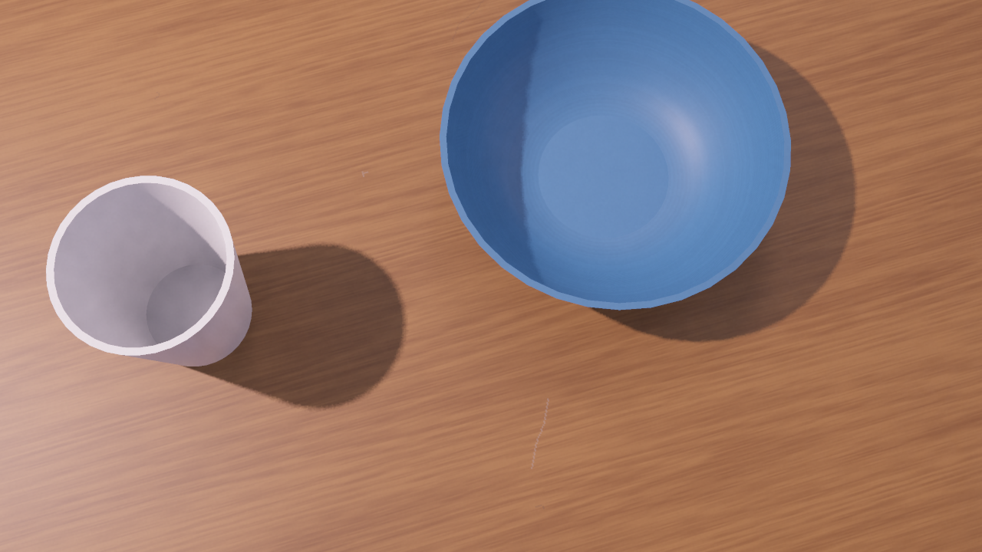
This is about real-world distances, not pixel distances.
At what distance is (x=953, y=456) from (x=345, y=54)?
1.147ft

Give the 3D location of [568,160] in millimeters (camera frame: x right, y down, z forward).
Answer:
(38, -56, 511)

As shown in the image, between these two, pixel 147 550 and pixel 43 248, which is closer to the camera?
pixel 147 550

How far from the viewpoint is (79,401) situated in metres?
0.482

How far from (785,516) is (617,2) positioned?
0.817 feet

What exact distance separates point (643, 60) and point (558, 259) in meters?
0.108

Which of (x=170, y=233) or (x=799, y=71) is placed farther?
(x=799, y=71)

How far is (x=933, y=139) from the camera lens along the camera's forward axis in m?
0.520

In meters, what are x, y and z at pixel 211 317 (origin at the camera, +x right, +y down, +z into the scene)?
(-0.108, 0.016, 0.405)

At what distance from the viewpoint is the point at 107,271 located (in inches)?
17.72

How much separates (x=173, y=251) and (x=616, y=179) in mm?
212

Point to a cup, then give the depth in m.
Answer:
(149, 274), 0.482 m

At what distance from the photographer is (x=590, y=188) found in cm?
50.7

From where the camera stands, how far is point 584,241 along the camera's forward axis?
500 mm

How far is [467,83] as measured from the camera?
0.478 meters

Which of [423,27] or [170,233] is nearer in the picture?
[170,233]

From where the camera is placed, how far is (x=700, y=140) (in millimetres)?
507

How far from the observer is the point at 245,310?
0.469 meters
